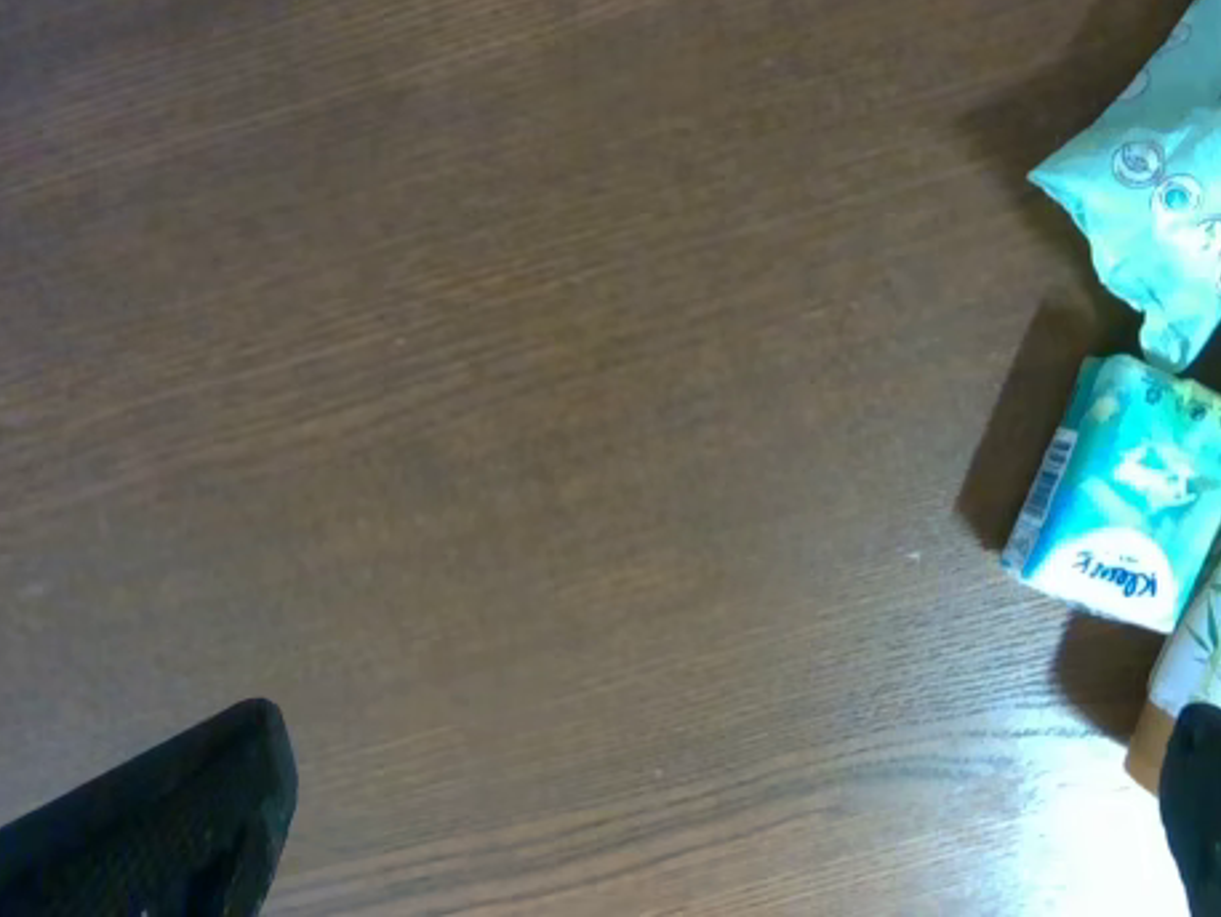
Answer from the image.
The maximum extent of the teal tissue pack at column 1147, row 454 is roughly 76mm.
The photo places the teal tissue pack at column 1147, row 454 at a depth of 261mm.
